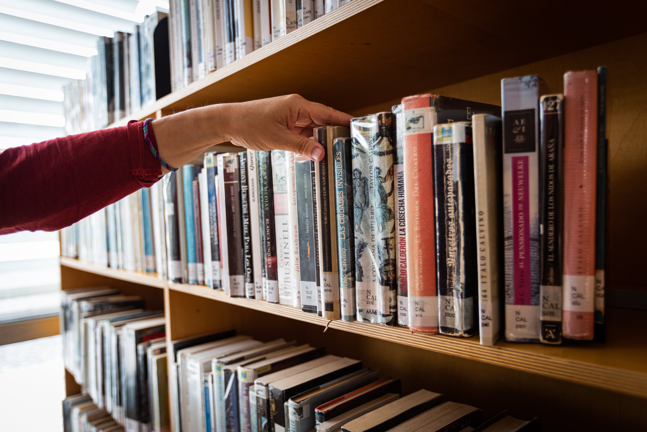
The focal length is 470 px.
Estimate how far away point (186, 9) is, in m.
0.70
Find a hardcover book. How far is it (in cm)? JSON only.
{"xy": [601, 210], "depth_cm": 34.4}
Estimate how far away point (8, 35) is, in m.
1.20
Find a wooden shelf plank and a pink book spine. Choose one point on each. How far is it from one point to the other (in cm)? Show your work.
Wooden shelf plank: at (116, 273), depth ~ 88.7 cm
Pink book spine: at (579, 203), depth ~ 34.1 cm
Offset in the image plane ~ 58.6 cm
Depth offset = 88.7 - 34.1 = 54.6 cm
Total distance = sqrt(offset in the image plane**2 + depth offset**2) = sqrt(58.6**2 + 54.6**2) = 80.1 cm
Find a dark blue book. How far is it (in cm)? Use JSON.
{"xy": [345, 226], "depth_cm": 46.3}
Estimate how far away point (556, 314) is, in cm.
35.1
